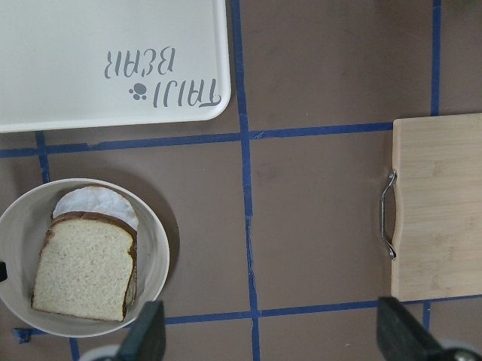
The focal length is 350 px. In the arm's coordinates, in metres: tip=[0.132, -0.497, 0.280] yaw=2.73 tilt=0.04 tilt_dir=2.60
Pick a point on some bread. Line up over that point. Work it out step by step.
Bread: pixel (87, 255)
Spot straight below the gripper: (243, 200)
Gap right in the image ≈ -0.181 m
Gap up in the image ≈ -0.051 m
Image right, in the arm's axes = (cos(yaw), sin(yaw)) = (cos(2.73), sin(2.73)) = (-0.916, 0.400)
Image up, in the arm's axes = (-sin(yaw), cos(yaw)) = (-0.400, -0.916)
Move = gap right * image right + gap up * image up = -0.181 * (-0.916, 0.400) + (-0.051) * (-0.400, -0.916) = (0.186, -0.026) m
Goal = tip + move = (0.132, -0.497) + (0.186, -0.026) = (0.318, -0.523) m
Length of the move = sqrt(0.186^2 + (-0.026)^2) = 0.188 m
Lined up to begin with (within 0.02 m)? 0.188 >= 0.02, so no
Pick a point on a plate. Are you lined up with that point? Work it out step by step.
Plate: pixel (25, 219)
Spot straight below the gripper: (243, 200)
Gap right in the image ≈ -0.272 m
Gap up in the image ≈ -0.016 m
Image right, in the arm's axes = (cos(yaw), sin(yaw)) = (cos(2.73), sin(2.73)) = (-0.916, 0.400)
Image up, in the arm's axes = (-sin(yaw), cos(yaw)) = (-0.400, -0.916)
Move = gap right * image right + gap up * image up = -0.272 * (-0.916, 0.400) + (-0.016) * (-0.400, -0.916) = (0.256, -0.094) m
Goal = tip + move = (0.132, -0.497) + (0.256, -0.094) = (0.388, -0.591) m
Length of the move = sqrt(0.256^2 + (-0.094)^2) = 0.273 m
Lined up (within 0.02 m)? 0.273 >= 0.02, so no
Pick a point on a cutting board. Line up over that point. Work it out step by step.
Cutting board: pixel (437, 150)
Spot straight below the gripper: (243, 200)
Gap right in the image ≈ 0.239 m
Gap up in the image ≈ 0.058 m
Image right, in the arm's axes = (cos(yaw), sin(yaw)) = (cos(2.73), sin(2.73)) = (-0.916, 0.400)
Image up, in the arm's axes = (-sin(yaw), cos(yaw)) = (-0.400, -0.916)
Move = gap right * image right + gap up * image up = 0.239 * (-0.916, 0.400) + 0.058 * (-0.400, -0.916) = (-0.242, 0.042) m
Goal = tip + move = (0.132, -0.497) + (-0.242, 0.042) = (-0.110, -0.455) m
Length of the move = sqrt((-0.242)^2 + 0.042^2) = 0.246 m
Lined up to begin with (within 0.02 m)? 0.246 >= 0.02, so no
